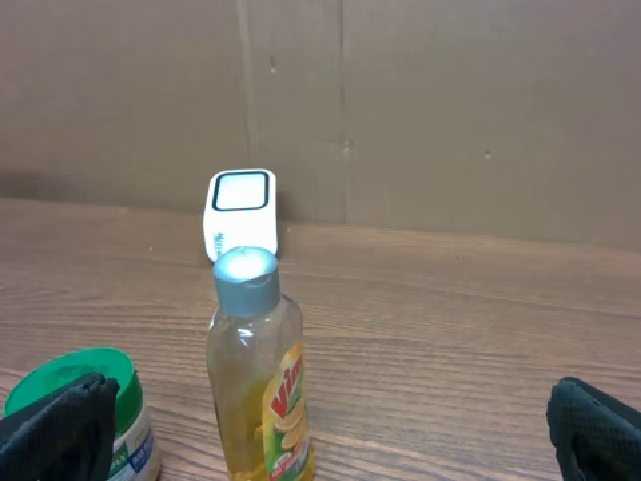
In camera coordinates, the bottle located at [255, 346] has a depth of 0.212 m.
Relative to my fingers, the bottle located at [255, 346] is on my left.
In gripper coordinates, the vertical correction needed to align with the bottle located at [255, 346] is 0.065 m down.
